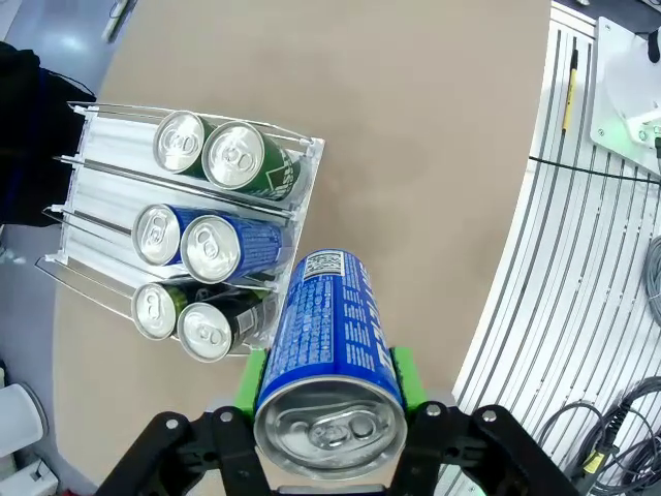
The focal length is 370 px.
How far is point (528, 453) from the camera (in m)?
0.079
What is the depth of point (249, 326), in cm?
32.6
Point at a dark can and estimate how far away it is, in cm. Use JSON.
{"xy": [214, 326], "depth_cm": 29.3}
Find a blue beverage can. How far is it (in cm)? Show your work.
Pixel: (225, 247)
Opposite edges: (231, 215), (241, 276)
Apparent size = sqrt((241 - 231)^2 + (276 - 215)^2) = 62 px
True size ≈ 4.8 cm
Distance from the camera = focal length * true size / apparent size = 370 * 4.8 / 62 = 28.6 cm
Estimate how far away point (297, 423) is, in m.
0.105
